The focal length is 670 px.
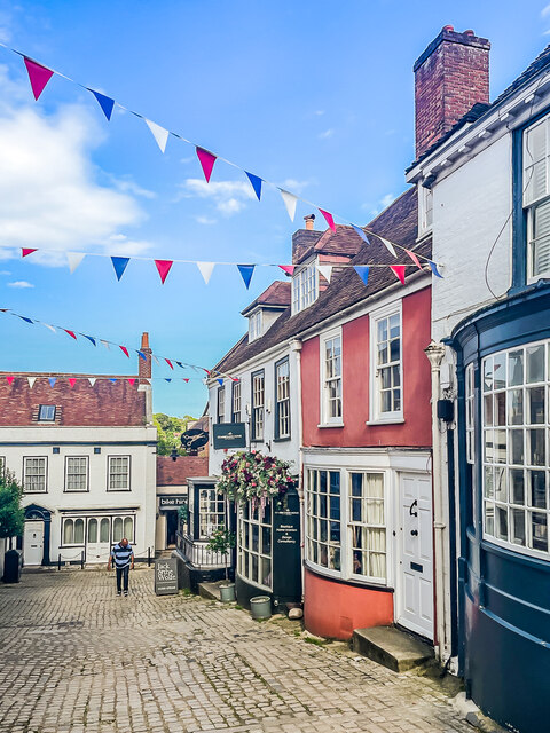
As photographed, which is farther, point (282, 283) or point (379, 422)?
point (282, 283)

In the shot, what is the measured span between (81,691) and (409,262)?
8.22 metres

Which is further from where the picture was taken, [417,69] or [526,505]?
[417,69]

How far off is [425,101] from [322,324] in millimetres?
4752

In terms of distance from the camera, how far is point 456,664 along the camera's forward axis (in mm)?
8602

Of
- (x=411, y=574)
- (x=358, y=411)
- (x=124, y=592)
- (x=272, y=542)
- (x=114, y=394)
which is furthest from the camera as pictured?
(x=114, y=394)

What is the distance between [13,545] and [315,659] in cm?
2472

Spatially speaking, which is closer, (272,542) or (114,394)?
(272,542)

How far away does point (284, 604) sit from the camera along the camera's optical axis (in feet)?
48.0

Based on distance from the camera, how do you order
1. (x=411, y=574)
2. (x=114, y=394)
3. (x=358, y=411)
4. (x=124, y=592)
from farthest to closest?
(x=114, y=394), (x=124, y=592), (x=358, y=411), (x=411, y=574)

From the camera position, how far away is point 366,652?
397 inches

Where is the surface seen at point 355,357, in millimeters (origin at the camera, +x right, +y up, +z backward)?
(1522, 162, -12555)

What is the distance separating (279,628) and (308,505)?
2611mm

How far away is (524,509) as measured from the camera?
631cm

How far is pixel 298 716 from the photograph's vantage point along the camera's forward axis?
24.7 feet

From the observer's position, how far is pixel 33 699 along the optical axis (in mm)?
8477

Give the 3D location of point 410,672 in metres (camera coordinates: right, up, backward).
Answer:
(1.82, -4.11, -8.95)

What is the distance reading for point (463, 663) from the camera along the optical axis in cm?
829

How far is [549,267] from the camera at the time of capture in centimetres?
697

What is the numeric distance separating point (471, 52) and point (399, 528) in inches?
341

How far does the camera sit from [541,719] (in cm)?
589

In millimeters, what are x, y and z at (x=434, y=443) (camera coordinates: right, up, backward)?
(2289, -1108, -9547)

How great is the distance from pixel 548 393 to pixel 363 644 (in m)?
5.90
